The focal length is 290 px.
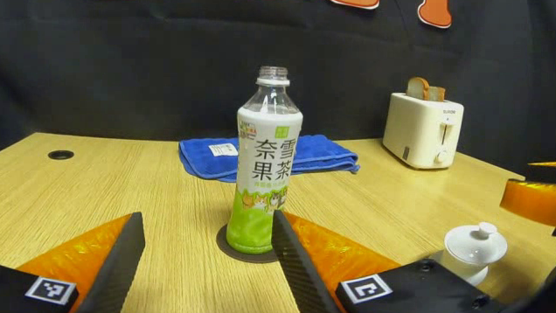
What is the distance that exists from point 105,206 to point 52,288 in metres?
0.320

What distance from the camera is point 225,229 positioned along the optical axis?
0.343 meters

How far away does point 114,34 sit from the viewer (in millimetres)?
477

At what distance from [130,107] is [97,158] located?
0.562 ft

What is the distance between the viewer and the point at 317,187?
0.496 m

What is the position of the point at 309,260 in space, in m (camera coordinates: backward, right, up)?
(-0.114, 0.016, -0.052)

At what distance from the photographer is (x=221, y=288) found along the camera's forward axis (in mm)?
247

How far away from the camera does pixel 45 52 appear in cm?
43.3

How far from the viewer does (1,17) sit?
0.335m

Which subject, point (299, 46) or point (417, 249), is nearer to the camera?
point (417, 249)

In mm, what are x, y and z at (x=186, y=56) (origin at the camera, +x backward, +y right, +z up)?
(-547, -195, 246)

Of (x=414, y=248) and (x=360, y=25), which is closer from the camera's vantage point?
(x=414, y=248)

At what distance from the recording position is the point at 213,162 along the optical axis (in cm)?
50.2

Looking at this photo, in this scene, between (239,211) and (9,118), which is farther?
(9,118)

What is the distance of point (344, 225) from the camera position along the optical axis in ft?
1.261

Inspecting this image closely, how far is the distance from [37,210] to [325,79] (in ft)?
2.162

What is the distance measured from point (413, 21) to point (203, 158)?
2.281 feet

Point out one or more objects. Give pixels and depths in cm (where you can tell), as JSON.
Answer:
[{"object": "water bottle", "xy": [265, 163]}, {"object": "dark round coaster", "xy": [241, 256], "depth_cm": 29.4}, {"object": "wooden worktop", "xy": [135, 181], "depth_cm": 42.3}, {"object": "white teacup", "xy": [472, 251]}]
